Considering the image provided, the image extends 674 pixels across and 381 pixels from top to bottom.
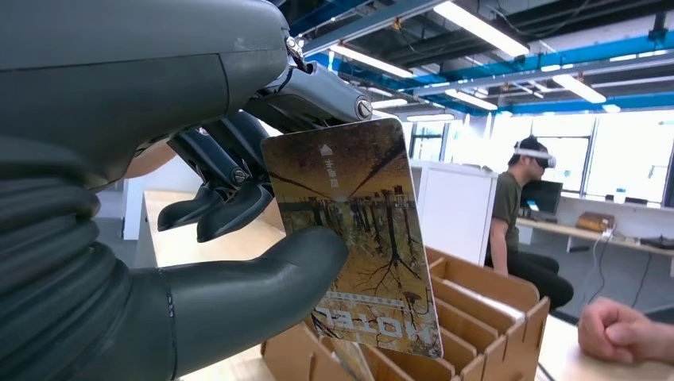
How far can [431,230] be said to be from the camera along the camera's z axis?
643mm

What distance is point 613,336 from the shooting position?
0.510 metres

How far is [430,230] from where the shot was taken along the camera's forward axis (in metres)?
0.641

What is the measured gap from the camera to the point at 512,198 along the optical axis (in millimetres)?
1909
